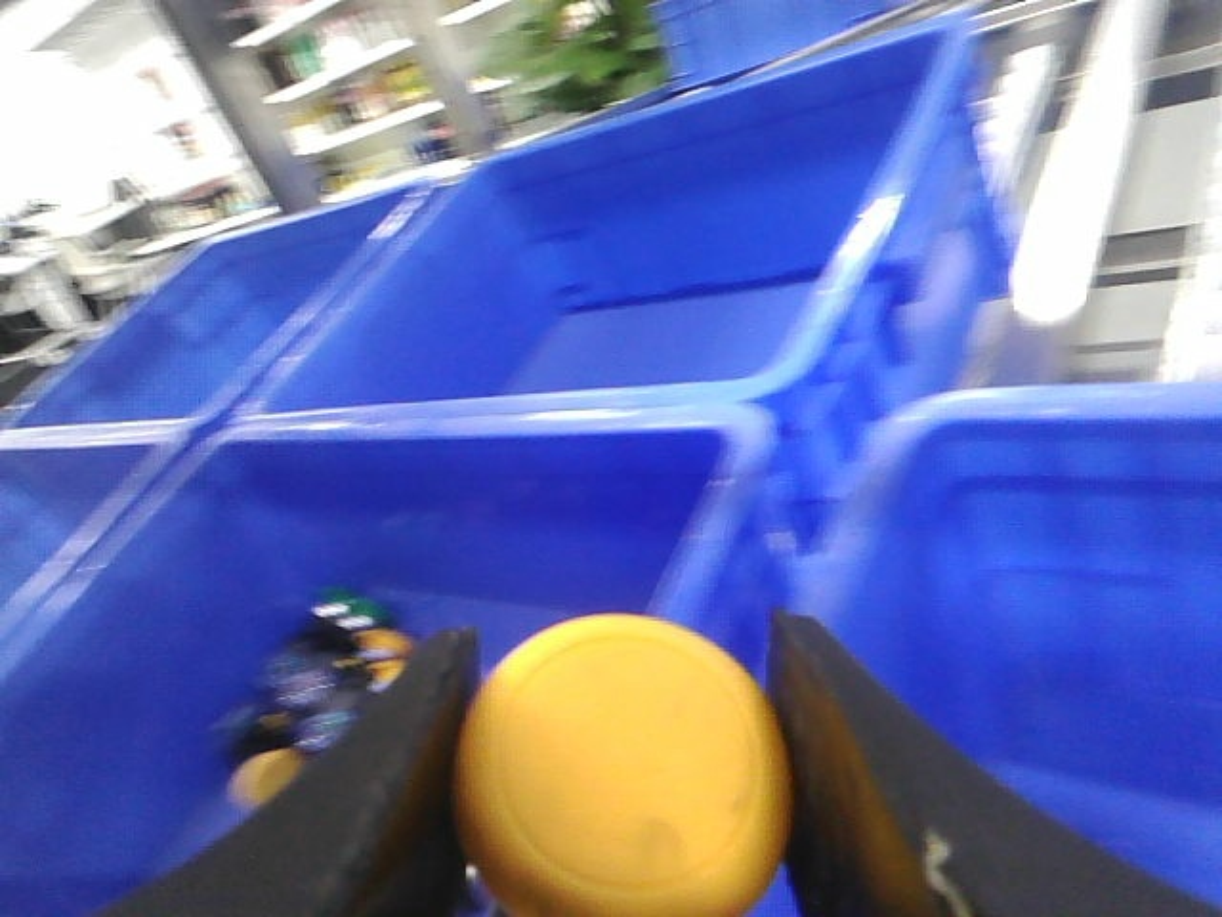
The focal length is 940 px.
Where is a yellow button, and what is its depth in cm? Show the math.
Location: (625, 772)
Edge pixels: (457, 766), (785, 766)
Apparent size = 785 - 457 = 328 px
Real size ≈ 3.4 cm
Distance from the camera = focal length * real size / apparent size = 940 * 3.4 / 328 = 9.7 cm
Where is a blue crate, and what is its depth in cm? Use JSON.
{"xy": [1020, 574], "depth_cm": 36.2}
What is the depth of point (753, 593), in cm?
35.5
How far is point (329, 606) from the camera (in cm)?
63.9
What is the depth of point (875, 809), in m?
0.08
